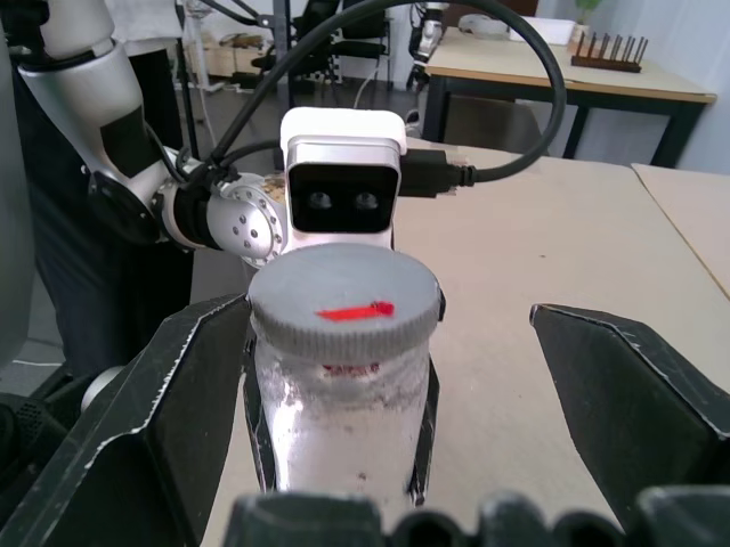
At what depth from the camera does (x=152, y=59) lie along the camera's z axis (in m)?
0.759

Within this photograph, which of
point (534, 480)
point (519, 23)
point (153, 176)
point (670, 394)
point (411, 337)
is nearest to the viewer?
point (670, 394)

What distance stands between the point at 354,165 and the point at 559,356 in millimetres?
98

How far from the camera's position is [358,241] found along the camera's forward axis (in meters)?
0.192

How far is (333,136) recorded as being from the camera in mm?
160

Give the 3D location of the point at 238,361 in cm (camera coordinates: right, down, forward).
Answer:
(-2.3, 1.8, 8.9)

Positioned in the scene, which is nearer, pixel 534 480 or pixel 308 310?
pixel 308 310

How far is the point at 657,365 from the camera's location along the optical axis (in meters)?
0.066

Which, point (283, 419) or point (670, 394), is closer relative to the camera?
point (670, 394)

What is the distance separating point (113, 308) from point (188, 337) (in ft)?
2.449

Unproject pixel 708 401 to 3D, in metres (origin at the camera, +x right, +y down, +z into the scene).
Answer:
(0.048, 0.018, 0.060)

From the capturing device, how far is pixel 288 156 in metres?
0.162

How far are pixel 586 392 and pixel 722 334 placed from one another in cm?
38.7

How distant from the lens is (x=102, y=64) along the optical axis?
0.281 meters

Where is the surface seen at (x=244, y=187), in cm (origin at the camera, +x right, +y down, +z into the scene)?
(-6.9, -5.3, 28.4)

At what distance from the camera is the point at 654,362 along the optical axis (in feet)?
0.219

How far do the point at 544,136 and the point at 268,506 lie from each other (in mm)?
189

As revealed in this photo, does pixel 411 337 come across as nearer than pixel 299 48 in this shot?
Yes

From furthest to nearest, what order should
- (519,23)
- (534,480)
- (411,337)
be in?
1. (534,480)
2. (519,23)
3. (411,337)

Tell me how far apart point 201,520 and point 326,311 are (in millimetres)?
46

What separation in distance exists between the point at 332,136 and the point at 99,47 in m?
0.213

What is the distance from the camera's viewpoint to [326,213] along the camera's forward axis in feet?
0.589

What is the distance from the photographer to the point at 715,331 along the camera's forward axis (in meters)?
0.369
